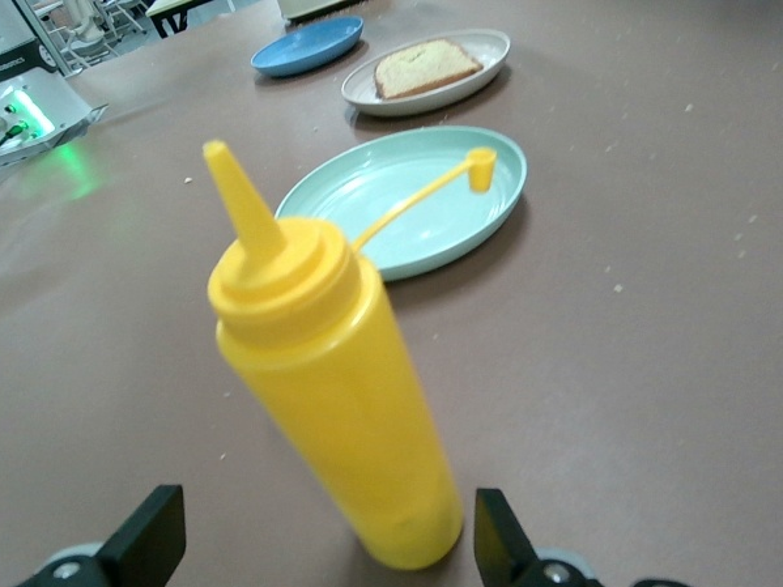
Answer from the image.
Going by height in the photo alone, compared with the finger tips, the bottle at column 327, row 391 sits higher.
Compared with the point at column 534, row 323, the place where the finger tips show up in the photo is lower.
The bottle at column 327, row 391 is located 6cm from the end effector's fingertips.
